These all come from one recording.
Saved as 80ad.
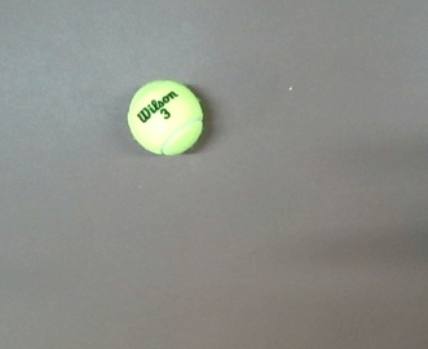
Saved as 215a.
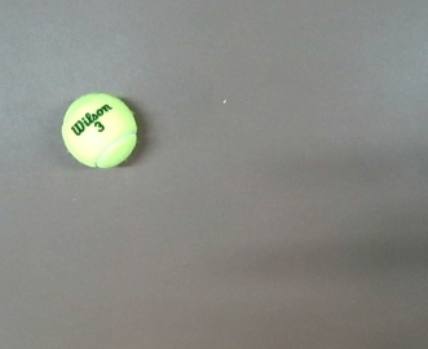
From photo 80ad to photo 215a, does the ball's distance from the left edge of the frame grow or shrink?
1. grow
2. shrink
2.
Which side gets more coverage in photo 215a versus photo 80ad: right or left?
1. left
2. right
2.
